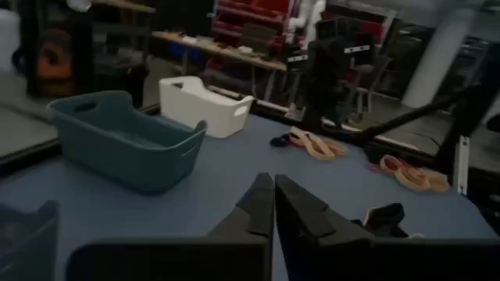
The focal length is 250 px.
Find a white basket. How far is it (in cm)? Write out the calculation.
Location: (191, 104)
Edge pixels: (160, 91), (245, 121)
Size in pixels = √((245 - 160)² + (121 - 91)²) = 90 px
Actual size ≈ 20.4 cm
Depth = focal length × actual size / size in pixels = 250 × 20.4 / 90 = 56.7 cm
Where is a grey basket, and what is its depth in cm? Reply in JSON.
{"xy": [127, 144], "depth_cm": 30.4}
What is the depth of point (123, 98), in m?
0.458
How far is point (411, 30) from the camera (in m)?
3.249
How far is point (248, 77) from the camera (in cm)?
320.2
